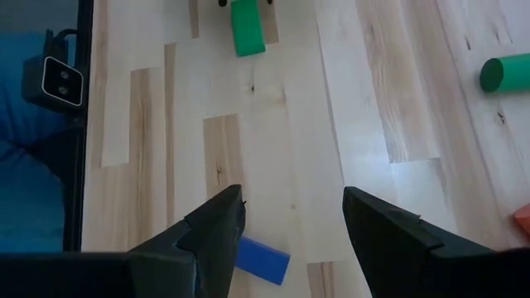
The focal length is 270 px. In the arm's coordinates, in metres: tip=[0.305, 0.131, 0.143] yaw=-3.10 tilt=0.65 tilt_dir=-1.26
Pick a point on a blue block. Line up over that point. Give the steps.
Blue block: pixel (262, 261)
Spot straight below the gripper: (312, 211)
Gap right in the image ~ -0.043 m
Gap up in the image ~ -0.043 m
Image right, in the arm's axes = (cos(yaw), sin(yaw)) = (cos(-3.10), sin(-3.10)) = (-0.999, -0.042)
Image up, in the arm's axes = (-sin(yaw), cos(yaw)) = (0.042, -0.999)
Move = gap right * image right + gap up * image up = -0.043 * (-0.999, -0.042) + (-0.043) * (0.042, -0.999) = (0.041, 0.045) m
New position = tip + move = (0.305, 0.131) + (0.041, 0.045) = (0.346, 0.176) m
Distance to move = sqrt(0.041**2 + 0.045**2) = 0.061 m
Lined up already (within 0.02 m)? 0.061 >= 0.02, so no
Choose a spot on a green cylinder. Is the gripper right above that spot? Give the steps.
Green cylinder: pixel (505, 74)
Spot straight below the gripper: (312, 211)
Gap right in the image ~ 0.164 m
Gap up in the image ~ 0.107 m
Image right, in the arm's axes = (cos(yaw), sin(yaw)) = (cos(-3.10), sin(-3.10)) = (-0.999, -0.042)
Image up, in the arm's axes = (-sin(yaw), cos(yaw)) = (0.042, -0.999)
Move = gap right * image right + gap up * image up = 0.164 * (-0.999, -0.042) + 0.107 * (0.042, -0.999) = (-0.159, -0.114) m
New position = tip + move = (0.305, 0.131) + (-0.159, -0.114) = (0.146, 0.017) m
Distance to move = sqrt((-0.159)**2 + (-0.114)**2) = 0.196 m
Lined up (within 0.02 m)? 0.196 >= 0.02, so no
